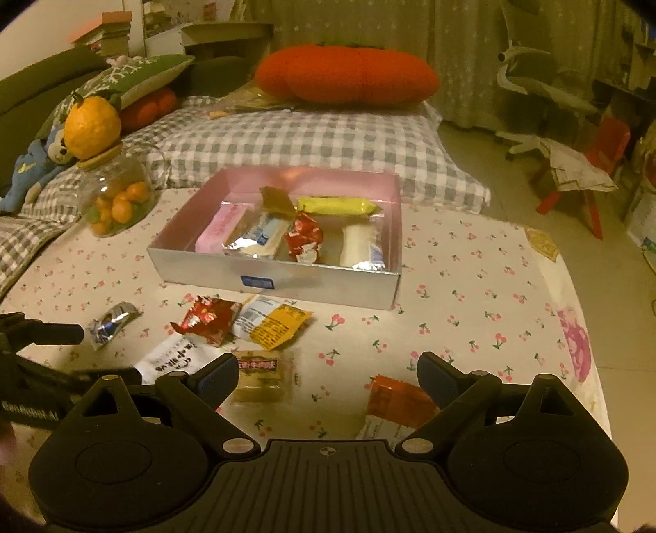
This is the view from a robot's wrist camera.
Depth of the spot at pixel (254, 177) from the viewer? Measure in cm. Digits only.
41.8

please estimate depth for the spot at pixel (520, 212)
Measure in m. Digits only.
1.025

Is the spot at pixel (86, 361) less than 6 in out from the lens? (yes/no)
no

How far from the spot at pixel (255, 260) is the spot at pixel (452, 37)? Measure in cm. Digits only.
197.3

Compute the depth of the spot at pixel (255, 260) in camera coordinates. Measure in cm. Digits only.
26.0

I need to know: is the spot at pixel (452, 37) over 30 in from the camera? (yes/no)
yes

